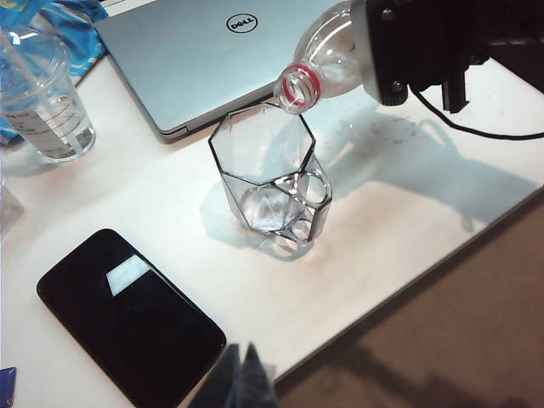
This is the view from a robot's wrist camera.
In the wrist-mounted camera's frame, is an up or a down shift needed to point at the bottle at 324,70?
up
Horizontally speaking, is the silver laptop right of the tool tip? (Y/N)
N
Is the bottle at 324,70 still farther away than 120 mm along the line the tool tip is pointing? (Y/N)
Y
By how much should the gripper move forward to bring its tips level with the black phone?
159 mm
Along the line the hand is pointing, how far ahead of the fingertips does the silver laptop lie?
424 mm
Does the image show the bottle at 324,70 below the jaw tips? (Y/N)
N
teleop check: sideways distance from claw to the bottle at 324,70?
right: 40 mm
